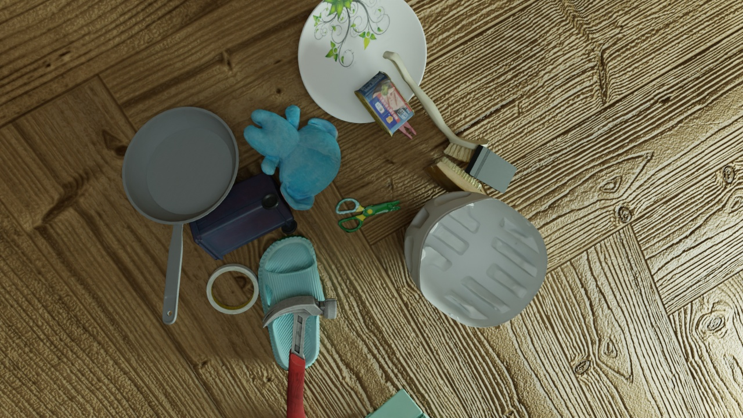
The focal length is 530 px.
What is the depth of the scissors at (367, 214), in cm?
101.0
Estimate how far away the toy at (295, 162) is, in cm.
91.5
